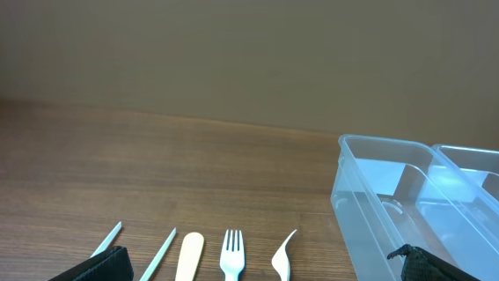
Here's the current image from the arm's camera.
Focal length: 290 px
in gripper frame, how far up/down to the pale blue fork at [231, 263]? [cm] down 15.7 cm
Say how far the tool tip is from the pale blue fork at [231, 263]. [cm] 21.9 cm
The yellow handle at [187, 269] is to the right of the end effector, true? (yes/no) no
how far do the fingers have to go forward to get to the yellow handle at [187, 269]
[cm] 13.6 cm
